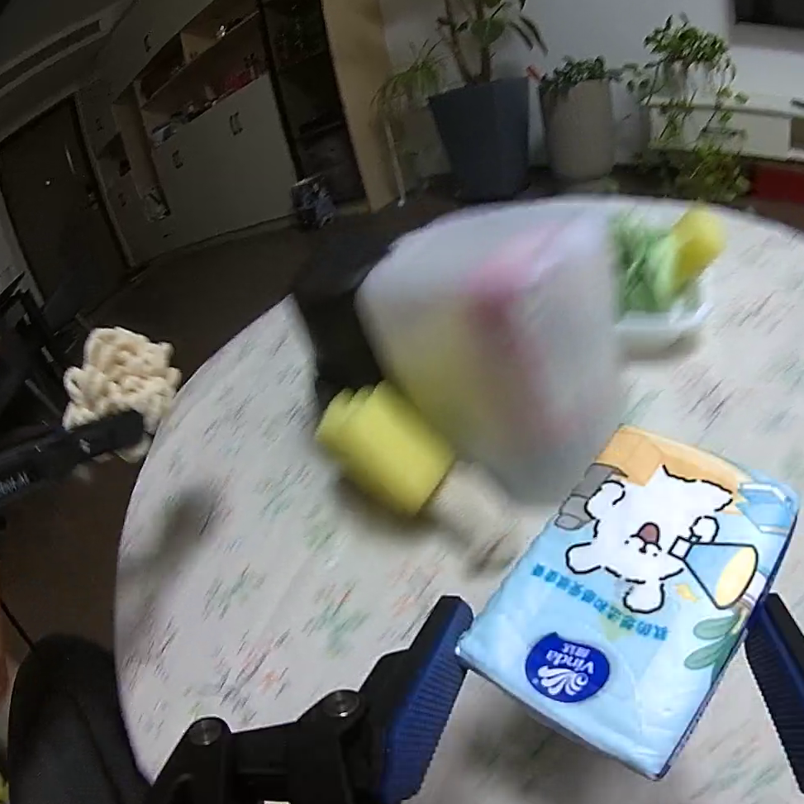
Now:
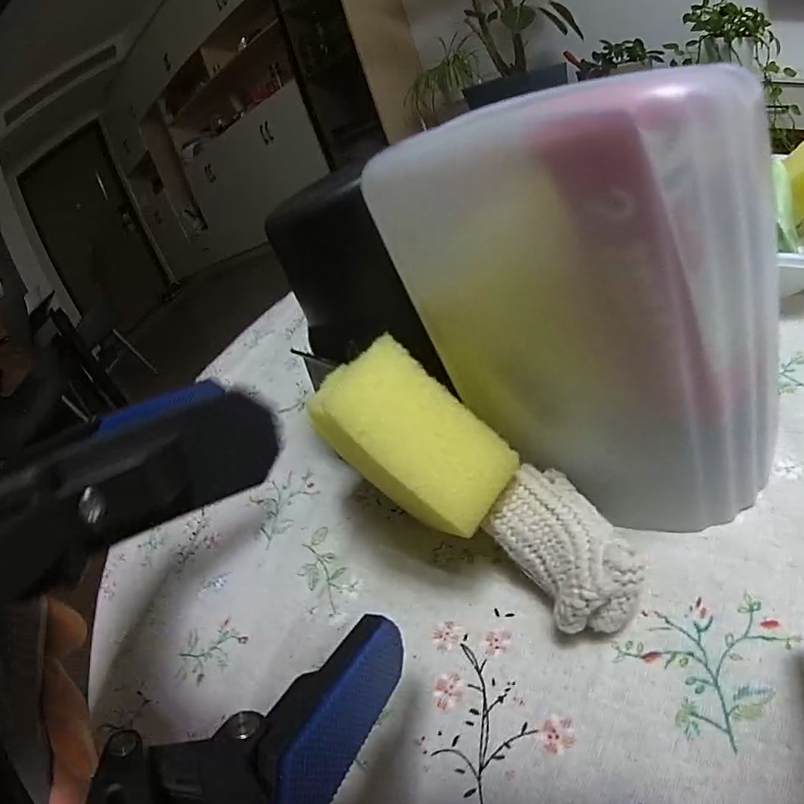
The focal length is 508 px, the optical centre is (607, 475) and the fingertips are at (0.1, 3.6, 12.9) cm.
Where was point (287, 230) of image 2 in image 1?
[307, 308]
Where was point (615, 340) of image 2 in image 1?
[502, 402]
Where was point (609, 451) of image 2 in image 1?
[501, 460]
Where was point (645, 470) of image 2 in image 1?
[521, 471]
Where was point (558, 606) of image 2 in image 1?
[468, 552]
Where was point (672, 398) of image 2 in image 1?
[533, 434]
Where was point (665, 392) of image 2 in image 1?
[529, 431]
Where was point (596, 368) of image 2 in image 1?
[493, 415]
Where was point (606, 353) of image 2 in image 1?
[498, 408]
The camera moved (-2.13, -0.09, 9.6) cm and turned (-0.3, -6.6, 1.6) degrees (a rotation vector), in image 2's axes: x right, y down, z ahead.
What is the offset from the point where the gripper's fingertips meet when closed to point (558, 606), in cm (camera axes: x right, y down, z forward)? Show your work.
Match in image 1: (468, 552)
Lens distortion: small
Without the rotation = (468, 552) rotated by (0.3, 6.6, -1.6) degrees = (531, 550)
Shift in y = 550 - 606 = -56 px
Pixels from centre = 550 - 475 = 75 px
Depth = (focal length * move down - pixels from centre * move ahead) / shift = (508 * (-0.09) - 75 * 9.6) / (-56) = (-45.72 - 720) / (-56) = -765.72 / (-56) = 13.7 cm
Right of the camera ~ -1.4 cm
Down from the camera ~ 3.7 cm
From the fingertips = (right, down, depth) - fingertips = (-1.4, 3.7, 13.7) - (0.1, 3.6, 12.9) = (-1.5, 0.1, 0.8) cm
Between the fingers? maybe
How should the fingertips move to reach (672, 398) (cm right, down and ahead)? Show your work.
Match in image 1: (533, 434)
Lens distortion: small
Without the rotation = (533, 434) rotated by (0.3, 6.6, -1.6) degrees = (591, 433)
Shift in x = 591 - 672 = -81 px
Pixels from centre = 591 - 607 = -16 px
Depth = (focal length * move right - pixels from centre * move ahead) / shift = (508 * (-2.13) - (-16) * 9.6) / (-81) = (-1082.04 - (-153.6)) / (-81) = -928.44 / (-81) = 11.5 cm
Right of the camera = (x - centre x) * depth / focal length = (672 - 607) * 11.5 / 508 = 1.5 cm
Down from the camera = (y - centre y) * depth / focal length = (398 - 475) * 11.5 / 508 = -1.7 cm
From the fingertips = (right, down, depth) - fingertips = (1.5, -1.7, 11.5) - (0.1, 3.6, 12.9) = (1.4, -5.3, -1.4) cm
Between the fingers? no
